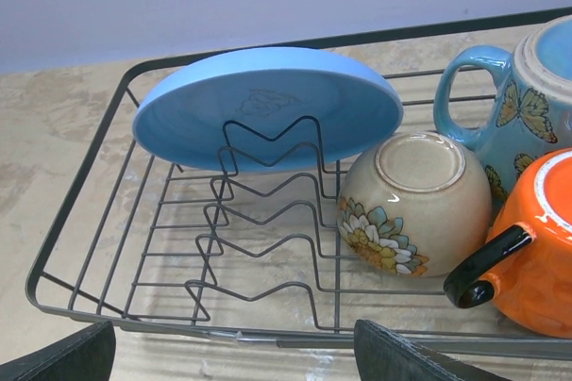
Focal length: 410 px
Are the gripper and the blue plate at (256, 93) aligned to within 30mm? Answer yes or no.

yes

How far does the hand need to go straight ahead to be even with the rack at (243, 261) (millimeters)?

169mm

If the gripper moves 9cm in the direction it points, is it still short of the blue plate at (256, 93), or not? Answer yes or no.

yes

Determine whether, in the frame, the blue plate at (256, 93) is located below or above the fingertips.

above

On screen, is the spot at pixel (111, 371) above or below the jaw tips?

below

